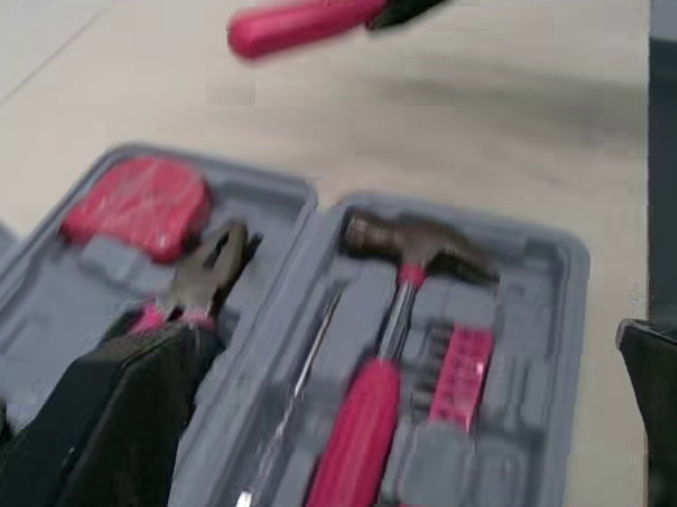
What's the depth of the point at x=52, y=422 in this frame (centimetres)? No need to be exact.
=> Approximately 7 centimetres.
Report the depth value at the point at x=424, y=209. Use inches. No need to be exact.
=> Approximately 11 inches.
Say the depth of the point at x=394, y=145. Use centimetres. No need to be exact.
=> Approximately 36 centimetres.
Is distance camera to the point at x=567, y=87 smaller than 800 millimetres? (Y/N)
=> Y.
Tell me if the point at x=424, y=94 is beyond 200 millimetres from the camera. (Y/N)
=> Y.
